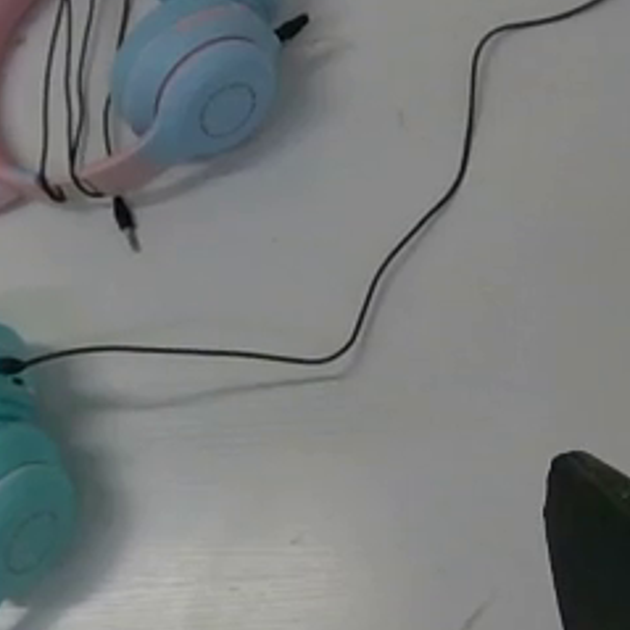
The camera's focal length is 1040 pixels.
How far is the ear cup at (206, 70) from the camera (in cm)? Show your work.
Actual size ≈ 8.6 cm
Endpoints: (132, 125), (268, 26)
Size in pixels = √((268 - 132)² + (125 - 26)²) = 168 px
Depth = focal length · actual size / size in pixels = 1040 · 8.6 / 168 = 53.2 cm
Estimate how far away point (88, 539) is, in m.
0.525
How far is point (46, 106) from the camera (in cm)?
56.9
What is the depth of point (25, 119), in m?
0.614
